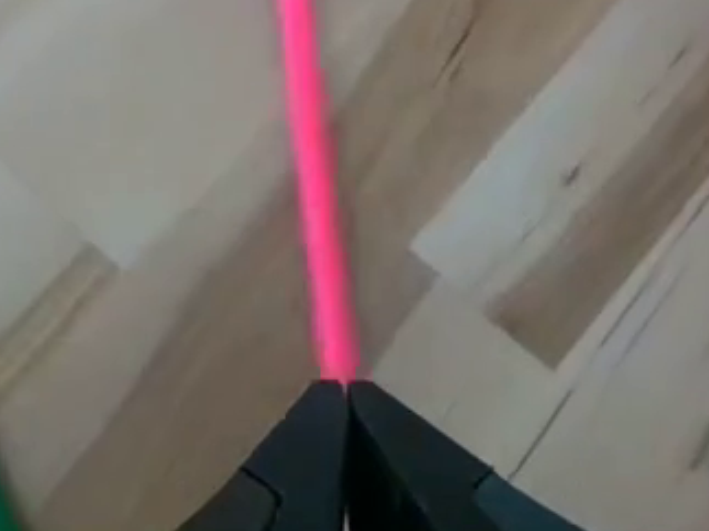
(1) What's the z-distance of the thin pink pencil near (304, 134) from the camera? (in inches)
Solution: 6.6 in
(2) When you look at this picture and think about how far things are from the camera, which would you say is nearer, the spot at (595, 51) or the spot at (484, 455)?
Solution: the spot at (484, 455)
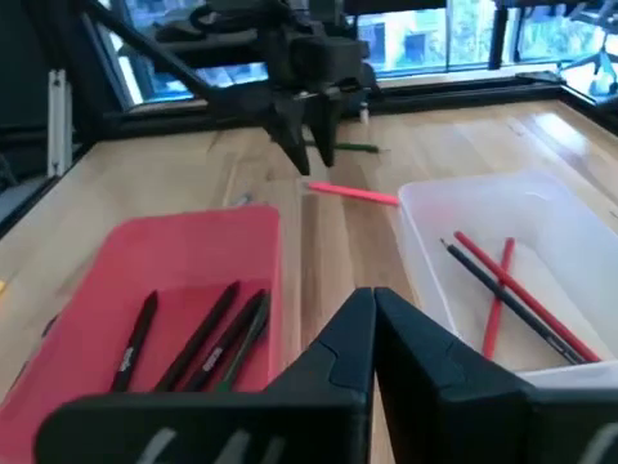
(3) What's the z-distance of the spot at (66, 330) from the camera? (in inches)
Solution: 9.9 in
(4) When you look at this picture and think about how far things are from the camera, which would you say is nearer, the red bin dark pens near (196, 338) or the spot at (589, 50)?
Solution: the red bin dark pens near (196, 338)
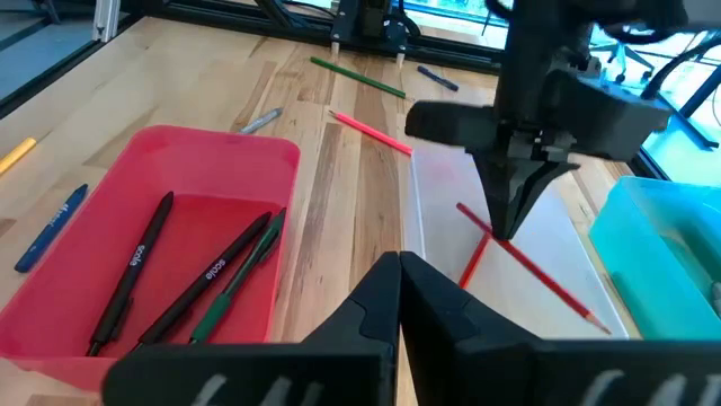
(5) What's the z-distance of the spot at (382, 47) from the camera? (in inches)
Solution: 23.2 in
